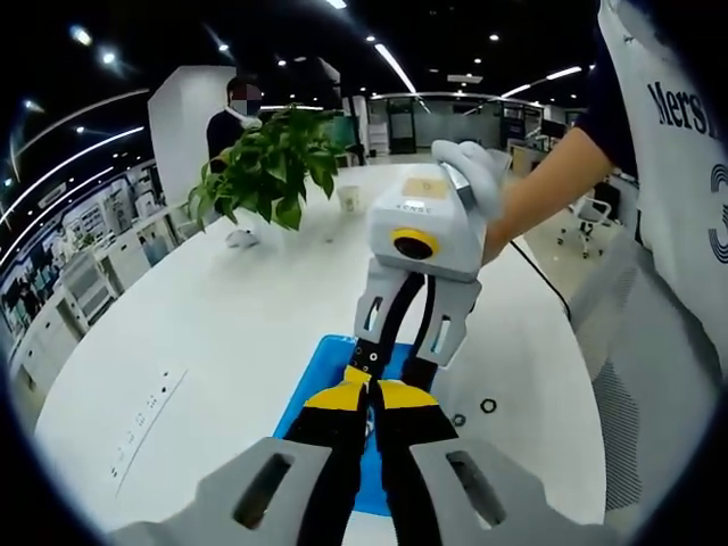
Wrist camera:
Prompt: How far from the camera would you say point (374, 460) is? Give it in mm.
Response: About 179 mm.

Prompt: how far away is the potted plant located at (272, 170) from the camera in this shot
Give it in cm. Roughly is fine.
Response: Roughly 40 cm.

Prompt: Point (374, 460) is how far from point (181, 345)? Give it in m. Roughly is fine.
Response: Roughly 0.37 m in a straight line.

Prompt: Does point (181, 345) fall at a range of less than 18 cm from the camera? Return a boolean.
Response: False

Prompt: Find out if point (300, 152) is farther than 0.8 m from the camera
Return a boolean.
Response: False

